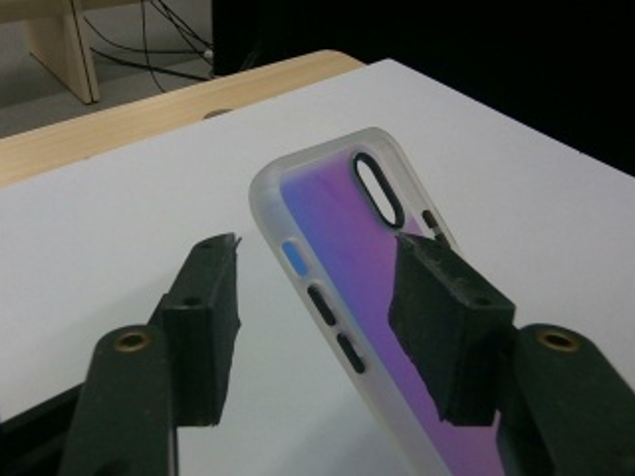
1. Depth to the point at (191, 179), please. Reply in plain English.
Seen from the camera, the point at (191, 179) lies at a depth of 33.1 centimeters.
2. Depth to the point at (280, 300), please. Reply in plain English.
Seen from the camera, the point at (280, 300) lies at a depth of 26.7 centimeters.
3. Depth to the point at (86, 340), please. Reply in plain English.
Seen from the camera, the point at (86, 340) lies at a depth of 22.3 centimeters.
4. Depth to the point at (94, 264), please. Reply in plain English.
Seen from the camera, the point at (94, 264) lies at a depth of 25.9 centimeters.
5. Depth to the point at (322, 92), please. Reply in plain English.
Seen from the camera, the point at (322, 92) lies at a depth of 46.1 centimeters.
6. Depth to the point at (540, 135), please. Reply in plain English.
Seen from the camera, the point at (540, 135) lies at a depth of 46.1 centimeters.
